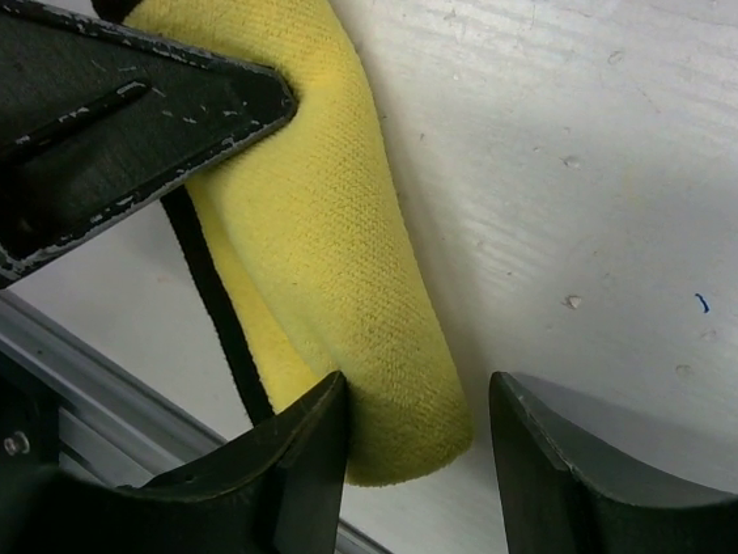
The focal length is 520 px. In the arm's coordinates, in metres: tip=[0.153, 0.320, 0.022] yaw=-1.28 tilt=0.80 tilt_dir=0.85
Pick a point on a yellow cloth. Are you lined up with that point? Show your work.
Yellow cloth: at (300, 215)
Going straight down, the gripper lands at: (420, 384)
Offset right in the image ≈ -0.028 m
Offset up in the image ≈ 0.048 m
Image right, in the arm's axes = (cos(yaw), sin(yaw)) = (cos(-1.28), sin(-1.28)) = (0.287, -0.958)
Image up, in the arm's axes = (-sin(yaw), cos(yaw)) = (0.958, 0.287)
Move = offset right × image right + offset up × image up = -0.028 × (0.287, -0.958) + 0.048 × (0.958, 0.287) = (0.038, 0.041) m
Goal = tip + move = (0.153, 0.320) + (0.038, 0.041) = (0.191, 0.361) m
Distance to move = √(0.038² + 0.041²) = 0.056 m
Lined up (within 0.02 m)? 0.056 ≥ 0.02, so no
